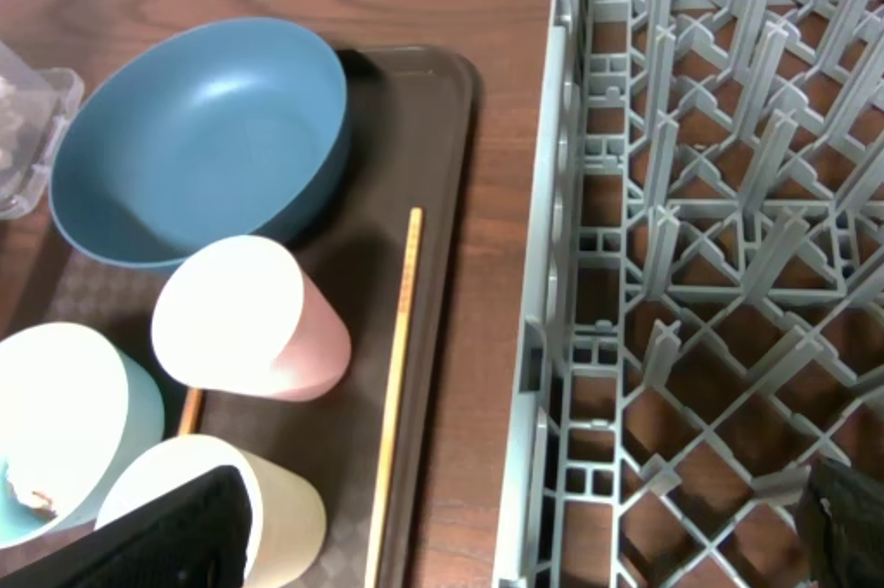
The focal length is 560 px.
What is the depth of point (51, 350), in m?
0.327
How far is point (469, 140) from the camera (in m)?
0.387
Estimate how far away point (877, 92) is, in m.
0.334
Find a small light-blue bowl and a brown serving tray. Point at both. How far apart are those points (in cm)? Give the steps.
Small light-blue bowl: at (201, 161), depth ~ 40.8 cm
Brown serving tray: at (412, 83), depth ~ 41.2 cm
Gap in the image plane ~ 16.4 cm
Depth gap = 41.2 - 40.8 = 0.4 cm
Distance = sqrt(gap in the image plane**2 + depth gap**2) = sqrt(16.4**2 + 0.4**2) = 16.4 cm
